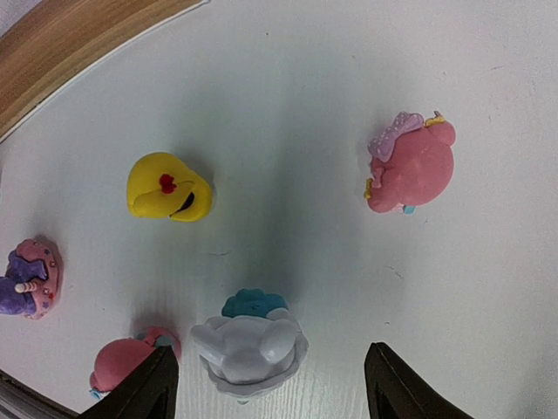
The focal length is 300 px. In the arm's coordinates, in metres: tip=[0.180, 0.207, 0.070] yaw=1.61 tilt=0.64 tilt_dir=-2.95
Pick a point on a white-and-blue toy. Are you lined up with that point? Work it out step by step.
White-and-blue toy: at (248, 345)
Going straight down, the gripper lands at: (275, 350)
Offset right in the picture: about -0.011 m
Offset up in the picture: about 0.002 m
Picture right, in the arm's axes = (cos(yaw), sin(yaw)) = (cos(1.61), sin(1.61)) = (-0.039, 0.999)
Picture up, in the arm's axes = (-sin(yaw), cos(yaw)) = (-0.999, -0.039)
Move = offset right * picture right + offset up * picture up = -0.011 * (-0.039, 0.999) + 0.002 * (-0.999, -0.039) = (-0.002, -0.011) m
Goal = tip + move = (0.180, 0.207) + (-0.002, -0.011) = (0.178, 0.196) m
Distance to move = sqrt((-0.002)^2 + (-0.011)^2) = 0.011 m
Lined up (within 0.02 m)? 0.011 < 0.02, so yes
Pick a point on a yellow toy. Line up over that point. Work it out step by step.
Yellow toy: at (167, 186)
Going straight down, the gripper lands at: (275, 350)
Offset right in the picture: about -0.050 m
Offset up in the picture: about 0.070 m
Picture right, in the arm's axes = (cos(yaw), sin(yaw)) = (cos(1.61), sin(1.61)) = (-0.039, 0.999)
Picture up, in the arm's axes = (-sin(yaw), cos(yaw)) = (-0.999, -0.039)
Move = offset right * picture right + offset up * picture up = -0.050 * (-0.039, 0.999) + 0.070 * (-0.999, -0.039) = (-0.068, -0.053) m
Goal = tip + move = (0.180, 0.207) + (-0.068, -0.053) = (0.112, 0.154) m
Distance to move = sqrt((-0.068)^2 + (-0.053)^2) = 0.086 m
Already lined up (within 0.02 m)? 0.086 >= 0.02, so no
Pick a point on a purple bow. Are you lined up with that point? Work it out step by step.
Purple bow: at (414, 166)
Going straight down, the gripper lands at: (275, 350)
Offset right in the picture: about 0.063 m
Offset up in the picture: about 0.075 m
Picture right, in the arm's axes = (cos(yaw), sin(yaw)) = (cos(1.61), sin(1.61)) = (-0.039, 0.999)
Picture up, in the arm's axes = (-sin(yaw), cos(yaw)) = (-0.999, -0.039)
Move = offset right * picture right + offset up * picture up = 0.063 * (-0.039, 0.999) + 0.075 * (-0.999, -0.039) = (-0.077, 0.060) m
Goal = tip + move = (0.180, 0.207) + (-0.077, 0.060) = (0.103, 0.267) m
Distance to move = sqrt((-0.077)^2 + 0.060^2) = 0.098 m
Lined up (within 0.02 m)? 0.098 >= 0.02, so no
